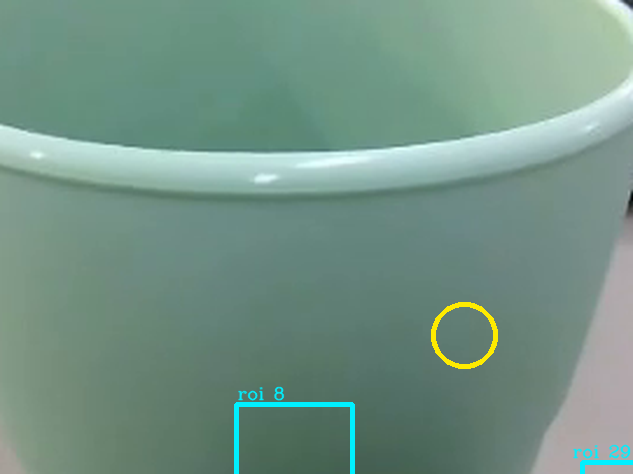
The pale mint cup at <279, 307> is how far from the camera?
67 millimeters.
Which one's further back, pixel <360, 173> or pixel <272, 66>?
Pixel <272, 66>.
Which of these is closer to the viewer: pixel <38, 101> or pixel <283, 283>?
Pixel <283, 283>.
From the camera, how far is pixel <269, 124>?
139 millimeters.
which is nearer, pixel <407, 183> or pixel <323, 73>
Pixel <407, 183>.
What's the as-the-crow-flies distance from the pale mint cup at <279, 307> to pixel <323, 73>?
75 millimeters.
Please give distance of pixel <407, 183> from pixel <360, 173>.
4 millimeters.
